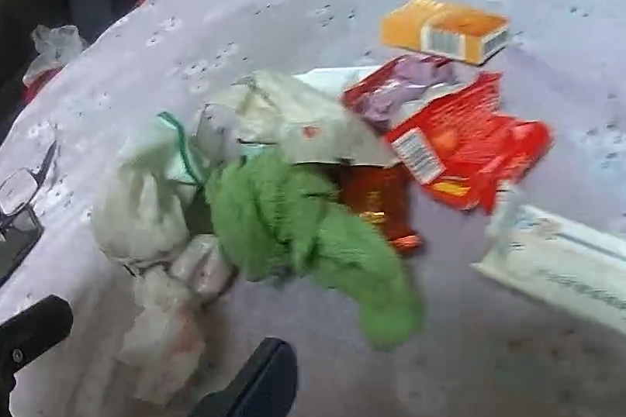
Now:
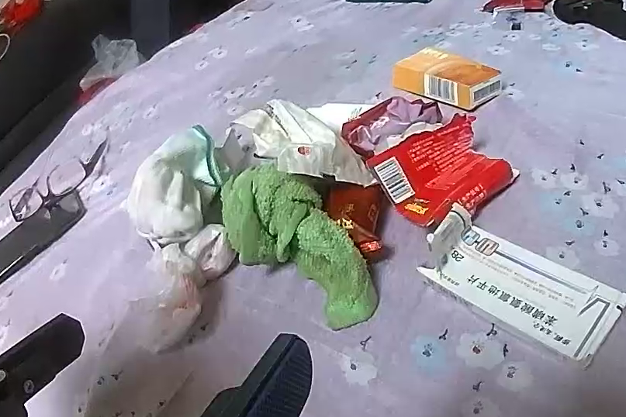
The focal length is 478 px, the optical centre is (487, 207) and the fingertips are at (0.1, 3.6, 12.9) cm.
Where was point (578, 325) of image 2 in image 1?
out of view
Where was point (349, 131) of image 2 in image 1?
[352, 100]
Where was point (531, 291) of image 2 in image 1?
[608, 277]
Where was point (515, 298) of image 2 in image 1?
[592, 288]
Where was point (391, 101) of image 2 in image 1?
[397, 62]
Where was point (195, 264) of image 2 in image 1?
[188, 290]
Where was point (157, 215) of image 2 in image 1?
[133, 235]
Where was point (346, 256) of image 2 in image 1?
[383, 260]
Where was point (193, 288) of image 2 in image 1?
[192, 323]
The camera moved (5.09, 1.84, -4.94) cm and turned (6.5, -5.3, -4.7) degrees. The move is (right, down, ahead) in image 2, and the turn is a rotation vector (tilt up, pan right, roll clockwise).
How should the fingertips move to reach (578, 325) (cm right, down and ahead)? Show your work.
Match in image 1: out of view, so can't triangulate
Estimated depth ≈ 24.4 cm
Right of the camera ≈ 4.8 cm
Down from the camera ≈ 6.2 cm
Offset = (right, down, depth) - fingertips = (4.8, 6.2, 24.4) - (0.1, 3.6, 12.9) = (4.7, 2.6, 11.5) cm
Would the fingertips close on that exact spot? no
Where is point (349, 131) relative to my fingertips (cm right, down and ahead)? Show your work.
Match in image 1: (352, 100)
Lens distortion: small
Without the rotation = (352, 100) rotated by (-6.5, 5.3, 4.7) degrees = (407, 149)
Parallax in x = 407 - 349 = 58 px
Pixels from centre = 407 - 487 = -80 px
Depth = (focal length · move right - pixels from centre · move ahead) / parallax = (478 · 5.09 - (-80) · (-4.94)) / 58 = (2433.02 - 395.2) / 58 = 2037.82 / 58 = 35.1 cm
Right of the camera ≈ -10.5 cm
Down from the camera ≈ -5.8 cm
Offset = (right, down, depth) - fingertips = (-10.5, -5.8, 35.1) - (0.1, 3.6, 12.9) = (-10.6, -9.4, 22.2) cm
Would the fingertips close on that exact spot? no
